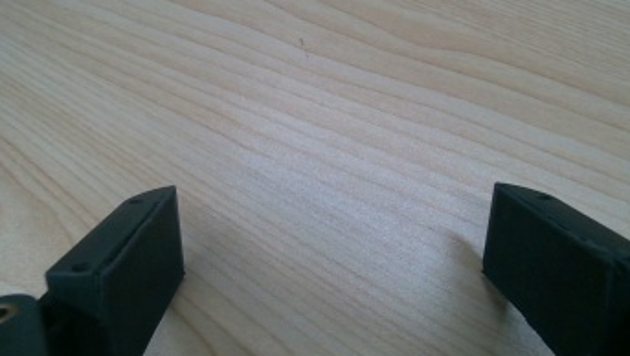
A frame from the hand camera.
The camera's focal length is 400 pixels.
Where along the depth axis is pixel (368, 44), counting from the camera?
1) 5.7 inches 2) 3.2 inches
1)
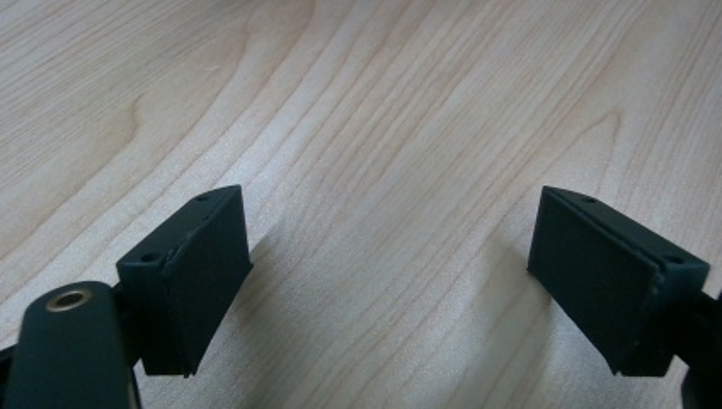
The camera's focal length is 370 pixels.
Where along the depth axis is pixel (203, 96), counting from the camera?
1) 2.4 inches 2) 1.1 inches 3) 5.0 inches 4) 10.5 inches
3)
